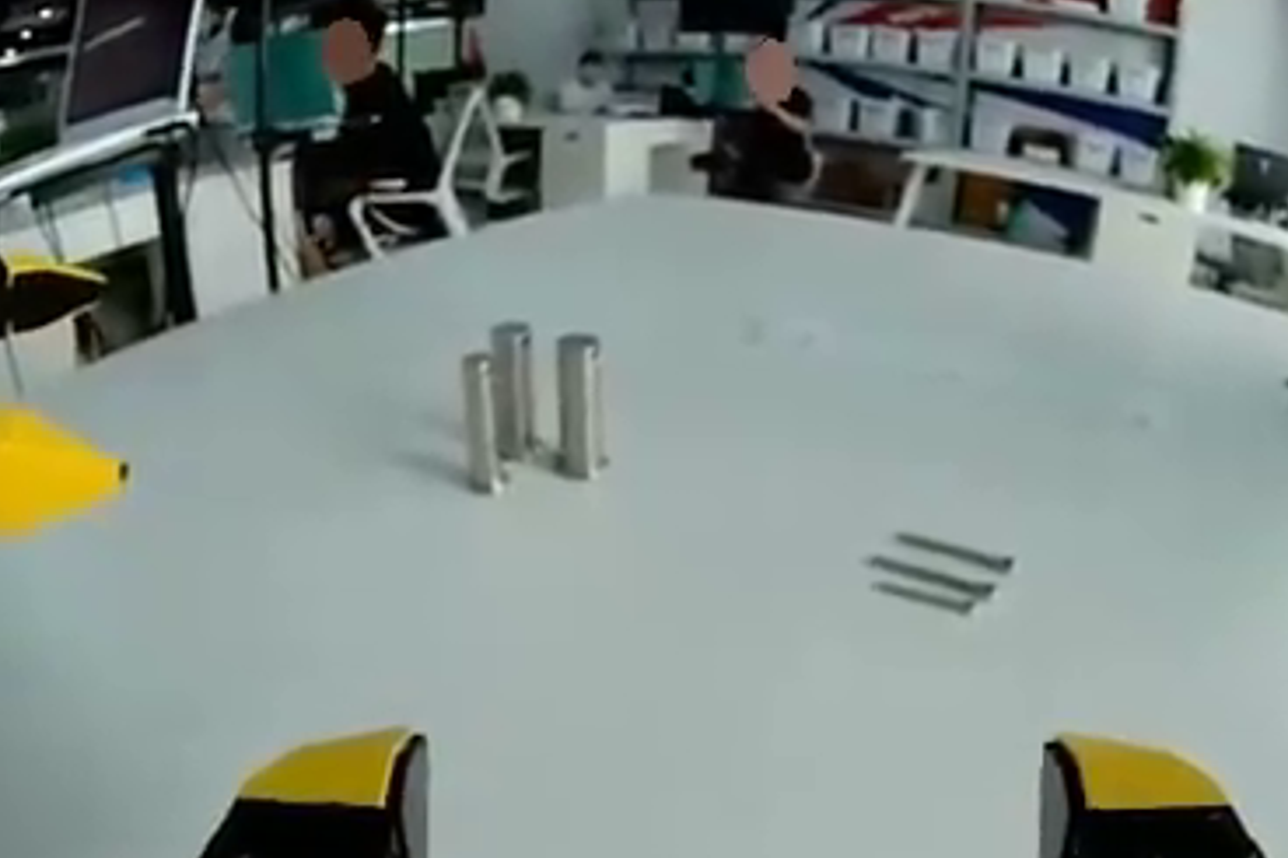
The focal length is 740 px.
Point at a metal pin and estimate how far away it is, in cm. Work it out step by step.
Location: (586, 457)
Endpoints: (582, 334), (582, 478)
Size in the image = 478 - 334 = 144 px
Physical size: about 6.8 cm
Distance = focal length * physical size / size in the image = 740 * 6.8 / 144 = 34.9 cm
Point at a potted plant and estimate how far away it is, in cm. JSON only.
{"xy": [1191, 159], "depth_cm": 263.0}
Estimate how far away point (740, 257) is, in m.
0.783
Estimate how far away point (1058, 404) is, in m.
0.457
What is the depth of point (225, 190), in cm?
173.3
